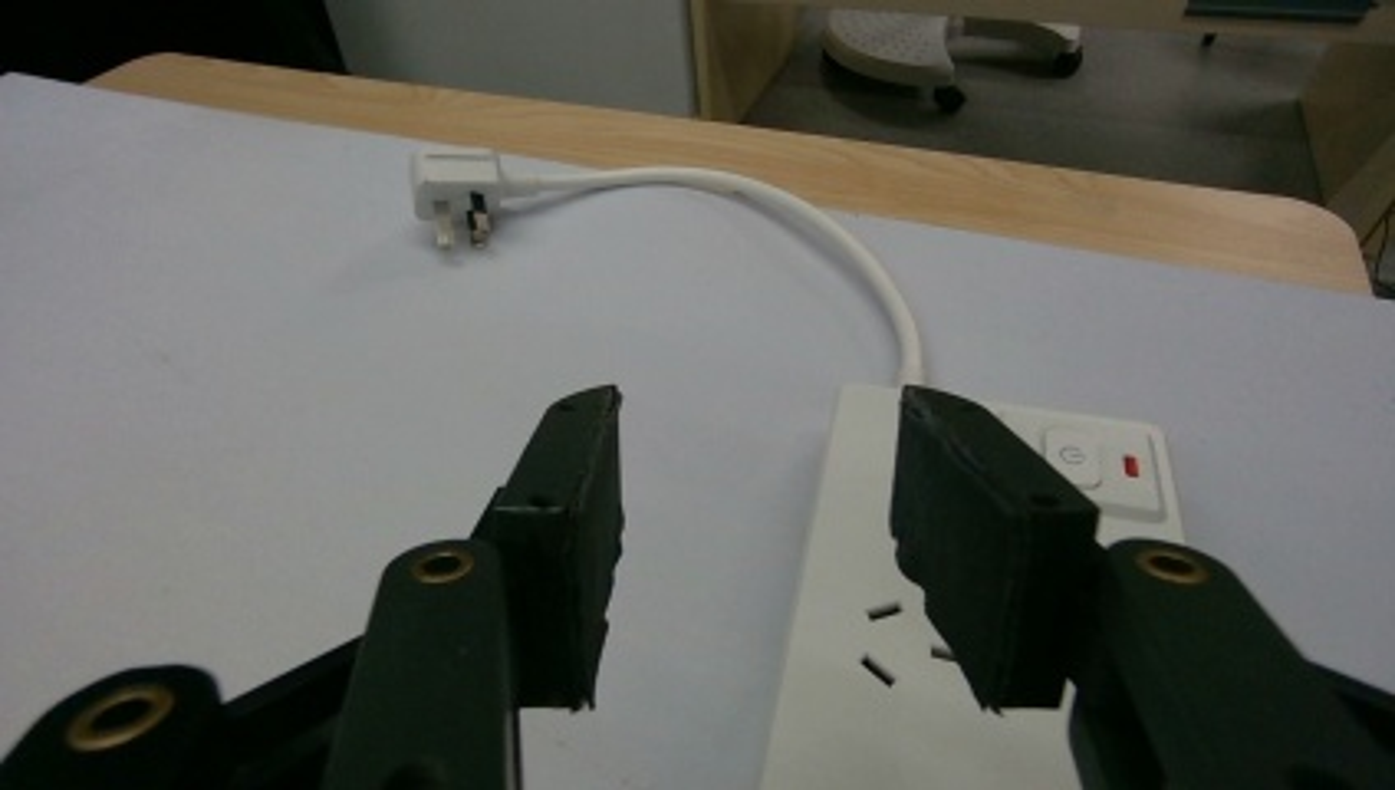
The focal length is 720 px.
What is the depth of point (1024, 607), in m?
0.07
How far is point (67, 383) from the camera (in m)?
0.27
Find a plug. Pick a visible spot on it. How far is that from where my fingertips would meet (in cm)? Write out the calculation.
Where the fingertips would meet: pixel (752, 436), depth ≈ 11.2 cm
Plug: pixel (458, 176), depth ≈ 29.1 cm
Ahead = object depth − fingertip depth = 29.1 − 11.2 = 17.9 cm
Right of the fingertips ≈ -10.6 cm
Down from the fingertips ≈ -9.6 cm
Total distance = √(ahead² + right² + down²) = √(17.9² + (-10.6)² + (-9.6)²) = 22.9 cm
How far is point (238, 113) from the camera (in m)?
0.43
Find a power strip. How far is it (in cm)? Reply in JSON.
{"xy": [883, 729], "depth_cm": 14.1}
